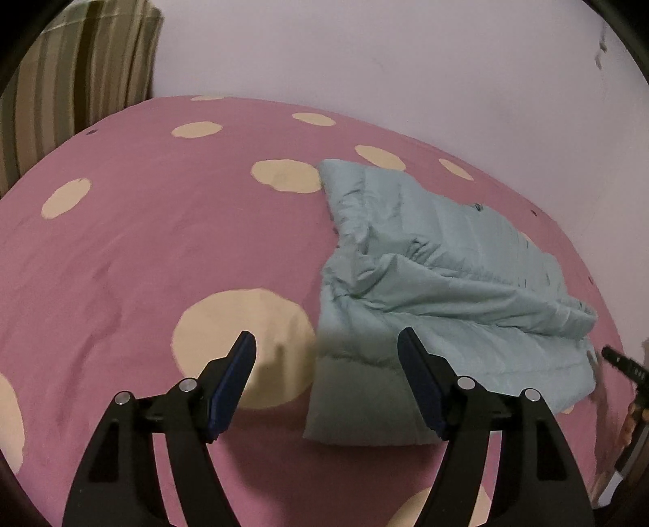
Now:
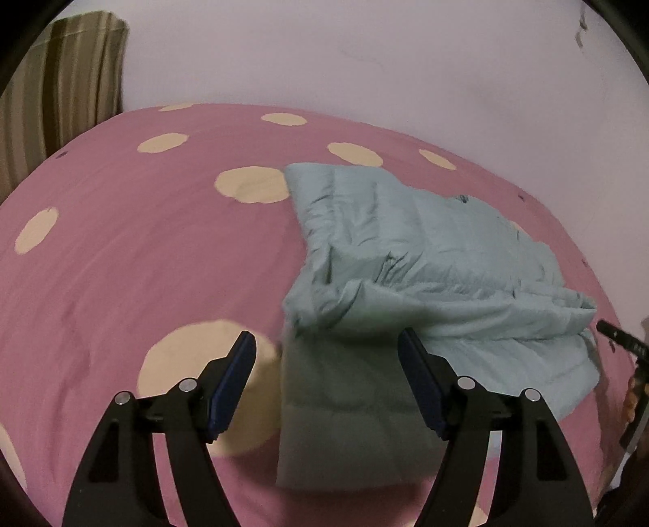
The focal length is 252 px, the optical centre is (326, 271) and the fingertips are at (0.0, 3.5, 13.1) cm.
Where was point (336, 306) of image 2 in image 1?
[372, 273]
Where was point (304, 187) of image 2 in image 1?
[337, 181]
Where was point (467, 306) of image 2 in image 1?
[480, 286]
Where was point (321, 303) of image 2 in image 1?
[360, 269]
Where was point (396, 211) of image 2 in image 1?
[417, 210]
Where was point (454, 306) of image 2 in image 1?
[470, 283]
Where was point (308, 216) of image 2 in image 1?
[340, 206]
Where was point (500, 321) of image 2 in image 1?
[507, 304]
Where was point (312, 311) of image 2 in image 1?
[350, 277]
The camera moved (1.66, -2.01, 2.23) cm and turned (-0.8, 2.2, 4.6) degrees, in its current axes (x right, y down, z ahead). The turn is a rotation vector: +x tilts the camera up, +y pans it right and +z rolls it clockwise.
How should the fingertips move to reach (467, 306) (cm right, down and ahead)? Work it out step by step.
In image 1: (480, 286)
Lens distortion: too large to triangulate
Estimated depth: about 18.4 cm
Right of the camera: about 11.7 cm
Down from the camera: about 2.8 cm
From the fingertips = (right, down, depth) - fingertips = (11.7, 2.8, 18.4) - (0.0, 3.5, 13.1) = (11.7, -0.7, 5.3) cm
Between the fingers? no
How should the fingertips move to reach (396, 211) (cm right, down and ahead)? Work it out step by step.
In image 1: (417, 210)
Lens distortion: too large to triangulate
Estimated depth: about 27.5 cm
Right of the camera: about 8.0 cm
Down from the camera: about -6.9 cm
From the fingertips = (right, down, depth) - fingertips = (8.0, -6.9, 27.5) - (0.0, 3.5, 13.1) = (8.0, -10.4, 14.4) cm
Between the fingers? no
